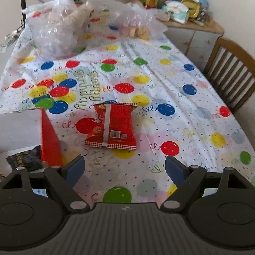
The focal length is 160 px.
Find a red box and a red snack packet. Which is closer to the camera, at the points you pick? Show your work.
Red box: at (49, 136), depth ≈ 23.4 cm
Red snack packet: at (112, 124), depth ≈ 32.0 cm
Compare the depths: 23.4 < 32.0
Closer to the camera: red box
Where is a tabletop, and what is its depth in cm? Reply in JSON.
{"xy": [180, 114], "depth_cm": 38.9}
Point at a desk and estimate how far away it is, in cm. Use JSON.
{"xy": [201, 114], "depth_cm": 39.7}
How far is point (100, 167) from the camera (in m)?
0.292
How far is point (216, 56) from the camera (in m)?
0.963
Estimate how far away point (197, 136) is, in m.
0.356
